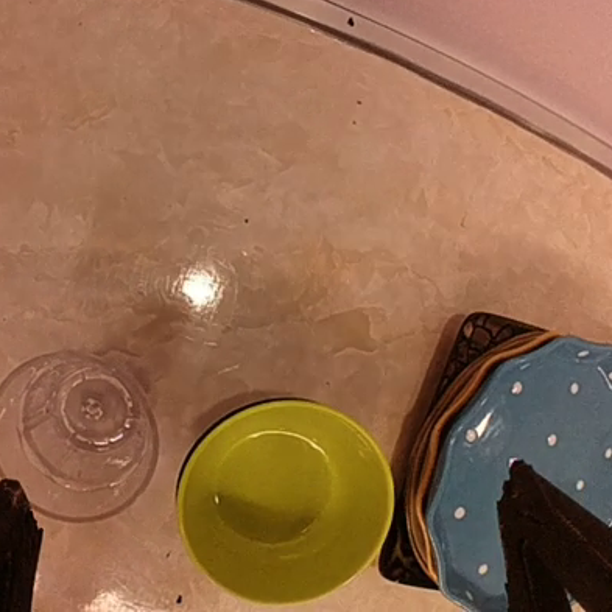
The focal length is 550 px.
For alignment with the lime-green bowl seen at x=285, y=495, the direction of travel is right.
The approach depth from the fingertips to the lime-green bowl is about 13.9 cm.
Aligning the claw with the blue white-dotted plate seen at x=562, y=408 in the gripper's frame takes 19.8 cm right and 14.8 cm down.
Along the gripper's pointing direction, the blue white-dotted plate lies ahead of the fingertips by 16.6 cm.
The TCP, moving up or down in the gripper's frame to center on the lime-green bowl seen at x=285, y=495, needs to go 17.8 cm down.
